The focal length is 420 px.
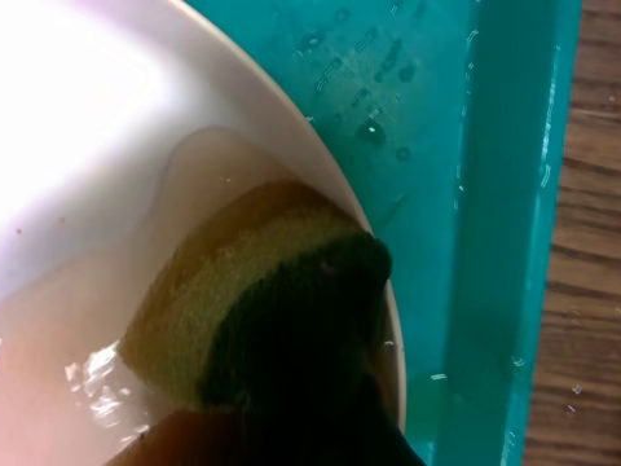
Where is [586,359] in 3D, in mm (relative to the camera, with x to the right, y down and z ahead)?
(75, 34, 110)

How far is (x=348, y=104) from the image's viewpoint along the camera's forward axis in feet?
0.315

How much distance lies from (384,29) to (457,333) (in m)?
0.076

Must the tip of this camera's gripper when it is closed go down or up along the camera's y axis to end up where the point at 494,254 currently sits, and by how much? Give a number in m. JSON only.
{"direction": "up", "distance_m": 0.029}

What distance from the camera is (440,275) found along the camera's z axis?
0.104 meters

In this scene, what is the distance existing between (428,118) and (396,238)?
1.16 inches

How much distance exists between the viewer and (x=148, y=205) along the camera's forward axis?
97 millimetres

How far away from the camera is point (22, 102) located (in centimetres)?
9.0

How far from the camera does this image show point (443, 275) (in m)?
0.104

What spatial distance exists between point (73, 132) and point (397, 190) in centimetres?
7.4

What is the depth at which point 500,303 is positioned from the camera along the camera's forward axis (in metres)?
0.100

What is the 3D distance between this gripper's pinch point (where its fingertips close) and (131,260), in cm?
5.4

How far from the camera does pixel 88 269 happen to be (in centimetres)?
9.9

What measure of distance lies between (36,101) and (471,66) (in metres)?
0.096

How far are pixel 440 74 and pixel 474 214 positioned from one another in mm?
34

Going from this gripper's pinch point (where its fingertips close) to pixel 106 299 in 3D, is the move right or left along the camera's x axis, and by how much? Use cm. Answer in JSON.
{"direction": "left", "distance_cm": 5.2}

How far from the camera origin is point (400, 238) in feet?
0.334

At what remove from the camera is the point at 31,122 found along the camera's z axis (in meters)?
0.092

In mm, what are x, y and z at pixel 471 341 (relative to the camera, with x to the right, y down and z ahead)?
(41, 27, 104)

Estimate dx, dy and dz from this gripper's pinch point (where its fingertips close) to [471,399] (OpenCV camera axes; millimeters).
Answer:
(37, 8, 11)

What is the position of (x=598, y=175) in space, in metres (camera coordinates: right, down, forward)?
(0.073, -0.015, 0.102)
